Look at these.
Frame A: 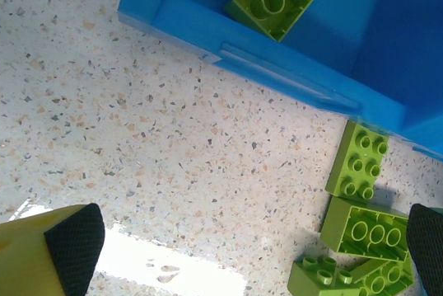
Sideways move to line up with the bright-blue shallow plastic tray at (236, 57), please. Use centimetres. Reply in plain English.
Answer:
In the left-right direction, the bright-blue shallow plastic tray at (236, 57) is displaced from the claw by 0.8 cm left.
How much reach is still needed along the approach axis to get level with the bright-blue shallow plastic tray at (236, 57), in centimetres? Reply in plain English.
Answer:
In the pointing direction, the distance still to close between the jaws and the bright-blue shallow plastic tray at (236, 57) is 5.6 cm.
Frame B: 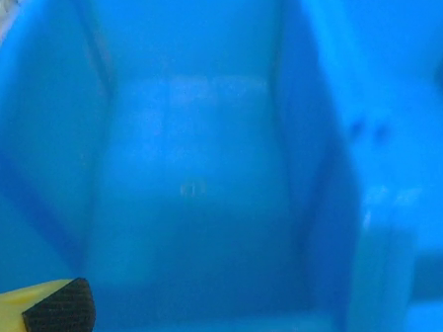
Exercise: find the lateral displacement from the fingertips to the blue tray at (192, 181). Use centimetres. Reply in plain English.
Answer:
Measured left/right from the fingertips, the blue tray at (192, 181) sits 5.6 cm left.
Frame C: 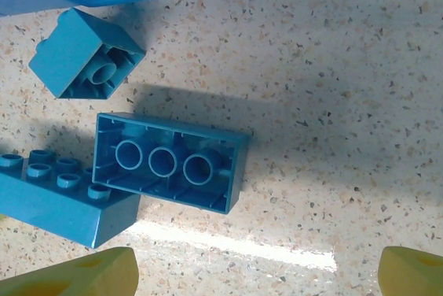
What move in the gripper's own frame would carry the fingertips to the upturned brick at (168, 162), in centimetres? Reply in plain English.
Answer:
In the tool frame, the upturned brick at (168, 162) is offset from the fingertips by 3.8 cm left, 0.7 cm up and 4.9 cm forward.
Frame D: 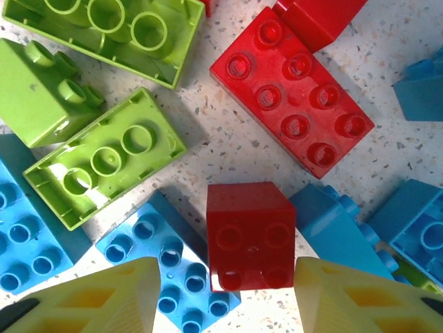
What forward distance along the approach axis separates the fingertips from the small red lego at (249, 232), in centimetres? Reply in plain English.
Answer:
Depth-wise, along the approach, the small red lego at (249, 232) lies in front of the fingers by 0.7 cm.
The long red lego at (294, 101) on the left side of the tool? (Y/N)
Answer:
N.
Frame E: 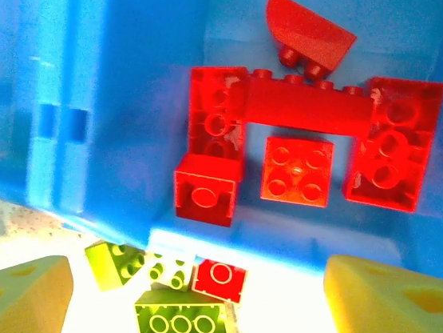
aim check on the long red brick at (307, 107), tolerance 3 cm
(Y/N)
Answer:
N.
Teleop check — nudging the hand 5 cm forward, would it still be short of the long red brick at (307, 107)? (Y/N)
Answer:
Y.
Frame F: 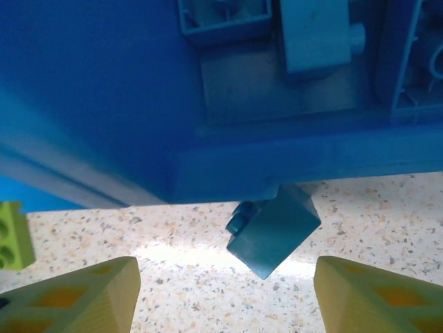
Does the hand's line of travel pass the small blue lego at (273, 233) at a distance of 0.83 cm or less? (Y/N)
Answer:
N.
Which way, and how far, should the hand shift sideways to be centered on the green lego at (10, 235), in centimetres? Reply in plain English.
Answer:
The off-center distance of the green lego at (10, 235) from the gripper centerline is 12.1 cm left.
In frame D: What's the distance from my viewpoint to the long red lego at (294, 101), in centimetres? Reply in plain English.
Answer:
The long red lego at (294, 101) has a depth from the camera of 10.6 cm.
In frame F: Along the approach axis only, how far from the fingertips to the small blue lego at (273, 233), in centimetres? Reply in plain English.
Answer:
Looking down the gripper's axis, the fingertips are behind the small blue lego at (273, 233) by 1.0 cm.
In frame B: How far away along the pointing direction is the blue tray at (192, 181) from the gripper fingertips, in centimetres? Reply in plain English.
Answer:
Measured along the approach axis, the fingertips are short of the blue tray at (192, 181) by 15.4 cm.
